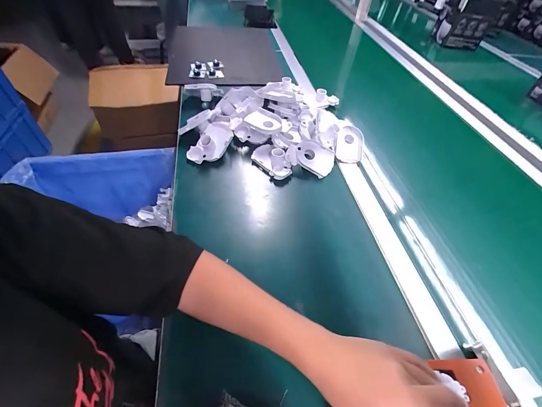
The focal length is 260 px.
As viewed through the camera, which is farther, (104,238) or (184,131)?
(184,131)

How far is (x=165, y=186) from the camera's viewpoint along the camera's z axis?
0.826 meters

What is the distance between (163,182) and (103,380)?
667 mm

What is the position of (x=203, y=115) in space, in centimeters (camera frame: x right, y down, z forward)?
(-15.6, -20.3, 60.9)

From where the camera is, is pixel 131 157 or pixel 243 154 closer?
pixel 243 154

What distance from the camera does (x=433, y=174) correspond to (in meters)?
1.080

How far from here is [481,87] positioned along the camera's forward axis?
0.963 m

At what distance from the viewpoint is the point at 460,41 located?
1030mm

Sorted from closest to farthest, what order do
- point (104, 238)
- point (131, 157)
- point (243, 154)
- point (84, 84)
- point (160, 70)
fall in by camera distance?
point (104, 238)
point (243, 154)
point (131, 157)
point (160, 70)
point (84, 84)

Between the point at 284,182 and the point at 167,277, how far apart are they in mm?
307

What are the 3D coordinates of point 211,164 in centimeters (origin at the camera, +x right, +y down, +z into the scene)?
(-12.5, -8.2, 55.4)

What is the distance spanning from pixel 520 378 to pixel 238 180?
48.5cm

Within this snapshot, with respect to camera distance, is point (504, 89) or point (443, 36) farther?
point (443, 36)

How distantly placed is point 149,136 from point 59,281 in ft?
4.177

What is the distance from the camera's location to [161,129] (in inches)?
51.49

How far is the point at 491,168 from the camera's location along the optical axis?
100.2cm

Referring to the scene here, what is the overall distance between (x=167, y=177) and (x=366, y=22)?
1.153m

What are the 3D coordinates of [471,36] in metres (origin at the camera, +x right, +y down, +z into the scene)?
(0.768, -0.640, 1.006)

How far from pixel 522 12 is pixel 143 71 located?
7.852 ft

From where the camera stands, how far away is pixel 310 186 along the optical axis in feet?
1.741

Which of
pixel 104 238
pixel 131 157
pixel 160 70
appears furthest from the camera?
pixel 160 70

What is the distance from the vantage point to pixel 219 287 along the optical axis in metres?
0.302

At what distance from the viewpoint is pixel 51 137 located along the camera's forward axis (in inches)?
58.56
